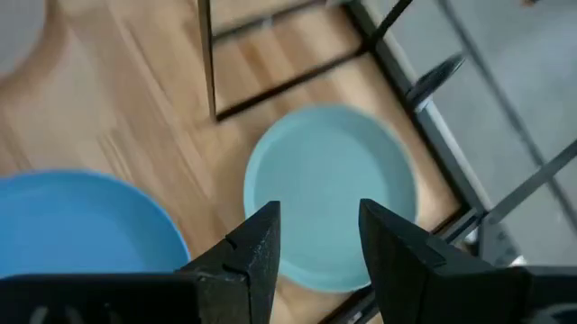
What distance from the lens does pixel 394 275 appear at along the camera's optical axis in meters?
0.076

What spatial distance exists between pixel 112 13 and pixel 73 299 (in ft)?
1.099

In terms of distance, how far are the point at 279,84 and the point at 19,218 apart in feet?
0.833

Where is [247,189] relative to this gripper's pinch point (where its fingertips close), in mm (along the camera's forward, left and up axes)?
(169, 55, -7)

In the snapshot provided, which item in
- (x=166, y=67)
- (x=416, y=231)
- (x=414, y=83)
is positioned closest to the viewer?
(x=416, y=231)

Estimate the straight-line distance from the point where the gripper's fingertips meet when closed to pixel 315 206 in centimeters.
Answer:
19.8

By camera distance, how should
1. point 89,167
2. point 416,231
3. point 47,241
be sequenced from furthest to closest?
point 89,167
point 47,241
point 416,231

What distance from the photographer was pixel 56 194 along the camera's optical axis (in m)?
0.231

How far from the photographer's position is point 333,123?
32.2cm

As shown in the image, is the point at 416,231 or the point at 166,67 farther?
the point at 166,67

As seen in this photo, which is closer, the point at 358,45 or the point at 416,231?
the point at 416,231

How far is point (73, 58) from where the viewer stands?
0.268 m

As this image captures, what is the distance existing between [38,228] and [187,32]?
22.1 cm

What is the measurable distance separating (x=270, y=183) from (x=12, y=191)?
203 mm

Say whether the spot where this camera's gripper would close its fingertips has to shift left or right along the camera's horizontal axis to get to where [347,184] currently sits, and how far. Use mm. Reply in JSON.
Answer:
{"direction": "right", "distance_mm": 47}

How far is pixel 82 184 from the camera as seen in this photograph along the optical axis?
23.2cm

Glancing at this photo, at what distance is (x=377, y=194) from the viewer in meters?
0.326

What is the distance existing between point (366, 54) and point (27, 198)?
36.0 centimetres

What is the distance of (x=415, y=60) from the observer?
14.42 inches

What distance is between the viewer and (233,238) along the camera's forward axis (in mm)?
73

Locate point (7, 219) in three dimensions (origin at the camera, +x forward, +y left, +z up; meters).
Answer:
(0.222, 0.220, -0.043)

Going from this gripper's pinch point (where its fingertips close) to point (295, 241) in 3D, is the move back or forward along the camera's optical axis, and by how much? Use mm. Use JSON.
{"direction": "forward", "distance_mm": 175}

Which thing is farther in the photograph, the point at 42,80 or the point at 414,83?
the point at 414,83

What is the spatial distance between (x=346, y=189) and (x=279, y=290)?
12.3 centimetres

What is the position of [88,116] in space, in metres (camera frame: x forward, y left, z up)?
(0.263, 0.187, 0.042)

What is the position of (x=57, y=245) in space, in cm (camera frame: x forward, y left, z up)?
(23.3, 19.2, -6.7)

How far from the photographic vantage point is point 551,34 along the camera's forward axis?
1005mm
